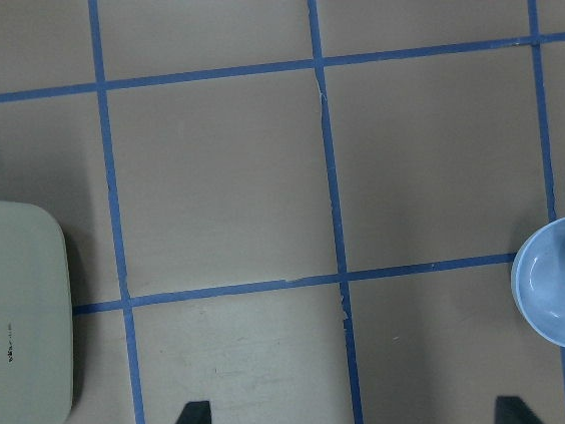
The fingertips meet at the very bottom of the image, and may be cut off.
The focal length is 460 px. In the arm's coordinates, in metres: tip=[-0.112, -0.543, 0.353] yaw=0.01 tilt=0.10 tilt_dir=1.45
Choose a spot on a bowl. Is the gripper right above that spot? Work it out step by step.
Bowl: at (544, 265)
Where the gripper would land: (321, 292)
Offset right in the picture ~ 0.249 m
Offset up in the picture ~ 0.030 m
Picture right, in the arm's axes = (cos(yaw), sin(yaw)) = (cos(0.01), sin(0.01)) = (1.000, 0.010)
Picture up, in the arm's axes = (-sin(yaw), cos(yaw)) = (-0.010, 1.000)
Move = offset right * picture right + offset up * picture up = 0.249 * (1.000, 0.010) + 0.030 * (-0.010, 1.000) = (0.249, 0.032) m
New position = tip + move = (-0.112, -0.543) + (0.249, 0.032) = (0.137, -0.511) m
Distance to move = sqrt(0.249**2 + 0.032**2) = 0.251 m
Lined up (within 0.02 m)? 0.251 >= 0.02, so no
